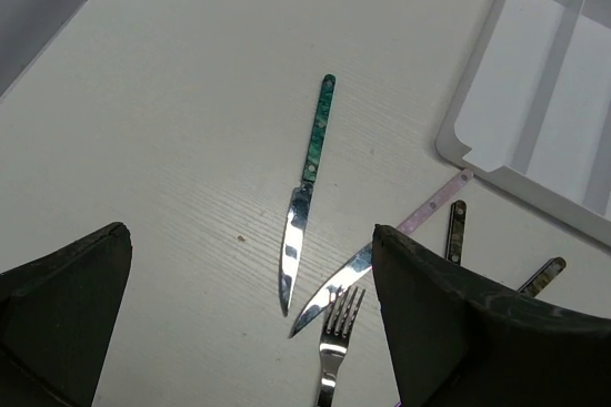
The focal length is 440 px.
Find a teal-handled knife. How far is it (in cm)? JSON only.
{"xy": [299, 209], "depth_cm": 39.3}
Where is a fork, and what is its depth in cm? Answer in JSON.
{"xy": [341, 316], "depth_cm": 36.9}
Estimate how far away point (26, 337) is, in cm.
8.7
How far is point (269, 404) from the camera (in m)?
0.344
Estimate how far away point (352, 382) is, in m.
0.356
